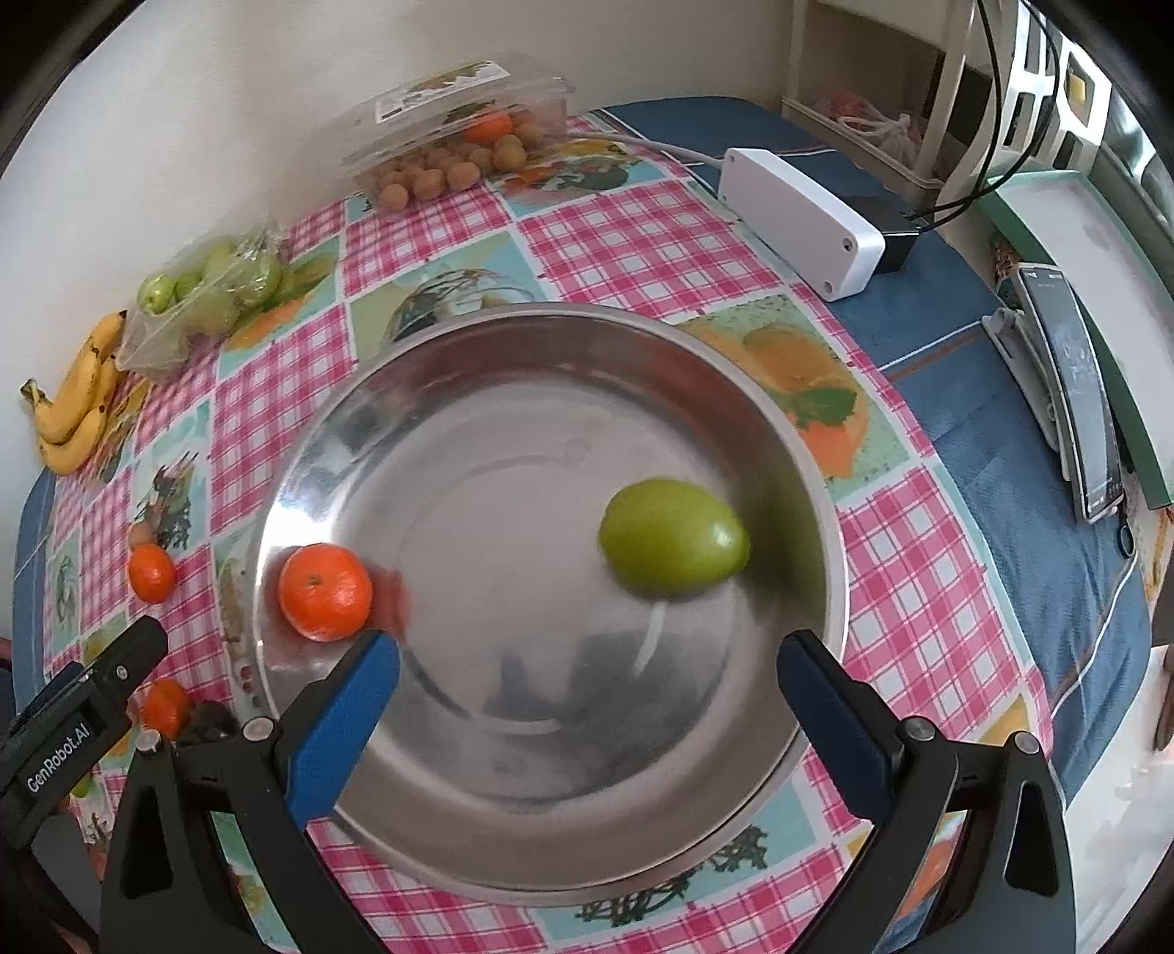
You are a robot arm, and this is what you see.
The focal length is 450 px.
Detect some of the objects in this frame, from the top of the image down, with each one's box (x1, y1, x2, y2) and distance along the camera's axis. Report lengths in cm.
- brown longan: [515, 122, 545, 150]; 26.1 cm
- brown longan: [492, 143, 528, 172]; 27.4 cm
- brown longan: [469, 147, 495, 176]; 27.4 cm
- white power strip: [719, 148, 885, 301]; 18.7 cm
- brown longan: [447, 161, 481, 192]; 27.3 cm
- brown longan: [412, 169, 447, 202]; 27.2 cm
- brown longan: [378, 183, 410, 212]; 27.2 cm
- black power adapter: [839, 196, 920, 274]; 18.7 cm
- metal bowl: [252, 303, 847, 905]; 15.4 cm
- green mango: [598, 478, 751, 597]; 14.3 cm

